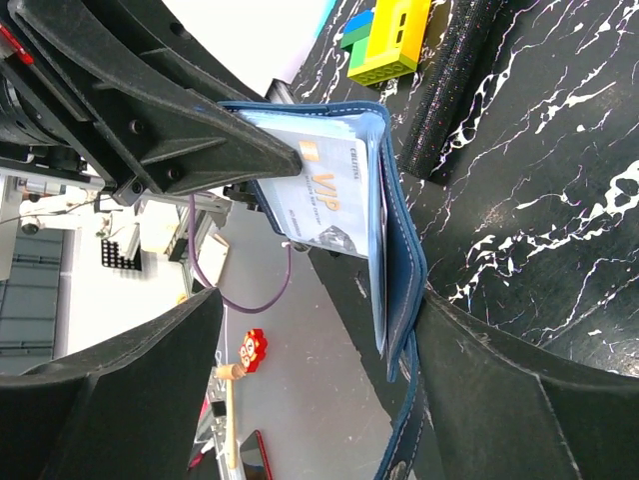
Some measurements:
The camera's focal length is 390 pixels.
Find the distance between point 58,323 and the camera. 2.240 m
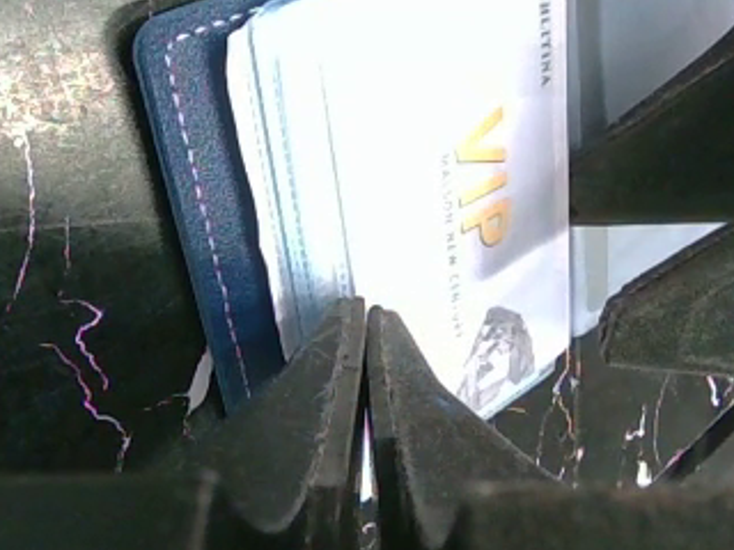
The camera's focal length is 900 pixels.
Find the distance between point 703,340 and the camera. 0.148 m
